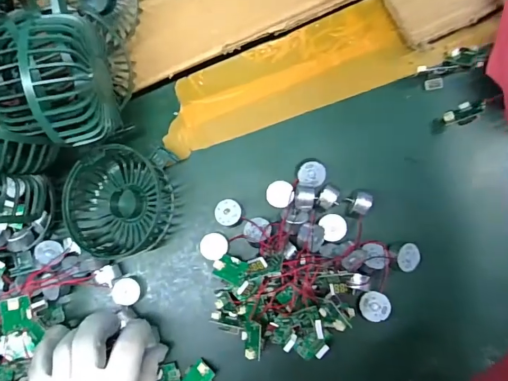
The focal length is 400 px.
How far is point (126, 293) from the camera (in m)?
0.341
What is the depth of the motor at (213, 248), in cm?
34.3
